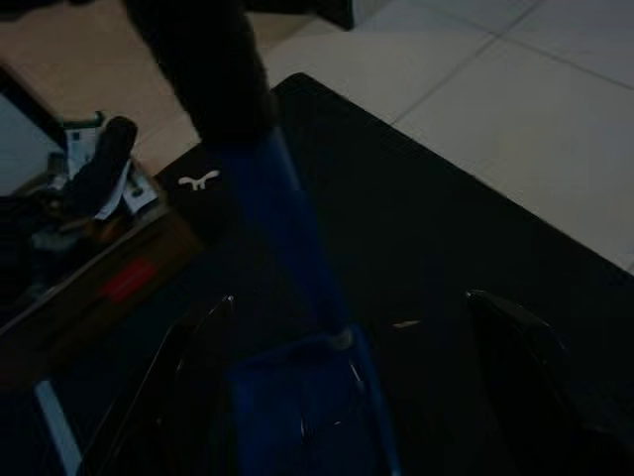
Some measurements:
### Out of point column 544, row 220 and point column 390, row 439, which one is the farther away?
Point column 544, row 220

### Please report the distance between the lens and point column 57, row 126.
780 mm

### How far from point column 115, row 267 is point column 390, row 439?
519 mm

